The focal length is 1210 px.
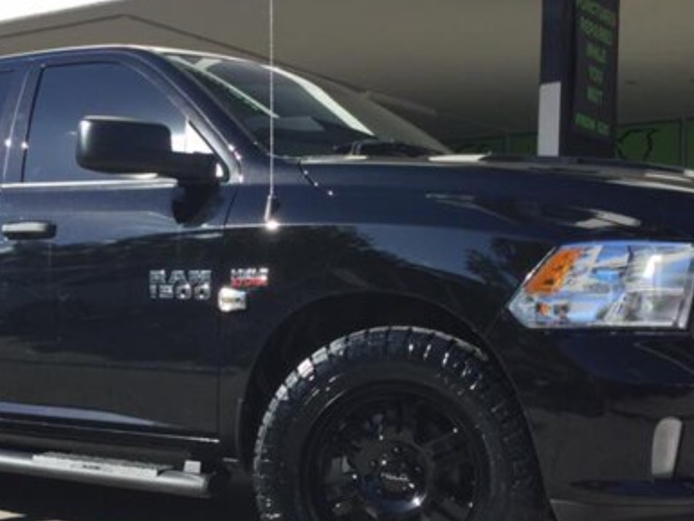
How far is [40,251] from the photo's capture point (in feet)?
15.2

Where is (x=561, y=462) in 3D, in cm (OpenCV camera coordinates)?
(64, 61, 364)

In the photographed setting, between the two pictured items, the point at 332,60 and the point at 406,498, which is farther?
the point at 332,60

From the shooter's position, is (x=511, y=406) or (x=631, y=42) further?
(x=631, y=42)

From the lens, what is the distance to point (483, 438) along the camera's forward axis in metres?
3.74

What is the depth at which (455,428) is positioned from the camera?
3.87 metres

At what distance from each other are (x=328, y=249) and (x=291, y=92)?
1146 millimetres

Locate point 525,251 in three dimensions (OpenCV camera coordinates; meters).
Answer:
(0.54, -0.02, 3.71)

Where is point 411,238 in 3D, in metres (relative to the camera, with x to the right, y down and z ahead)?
(0.20, -0.07, 3.88)

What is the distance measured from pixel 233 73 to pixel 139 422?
145 centimetres

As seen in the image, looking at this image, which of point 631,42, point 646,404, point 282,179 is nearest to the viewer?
point 646,404

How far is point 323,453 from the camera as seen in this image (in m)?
4.01

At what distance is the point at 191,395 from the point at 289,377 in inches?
17.0

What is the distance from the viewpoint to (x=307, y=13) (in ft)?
32.3

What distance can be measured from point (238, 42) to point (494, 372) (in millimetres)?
7577

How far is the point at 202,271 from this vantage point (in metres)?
4.25

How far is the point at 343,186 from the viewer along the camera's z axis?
407cm

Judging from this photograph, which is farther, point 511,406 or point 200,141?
point 200,141

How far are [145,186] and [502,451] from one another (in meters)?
1.70

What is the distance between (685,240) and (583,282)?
318 millimetres

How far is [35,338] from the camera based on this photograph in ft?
15.2

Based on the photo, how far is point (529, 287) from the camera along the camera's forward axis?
12.1 feet

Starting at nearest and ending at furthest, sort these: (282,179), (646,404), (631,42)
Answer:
(646,404)
(282,179)
(631,42)
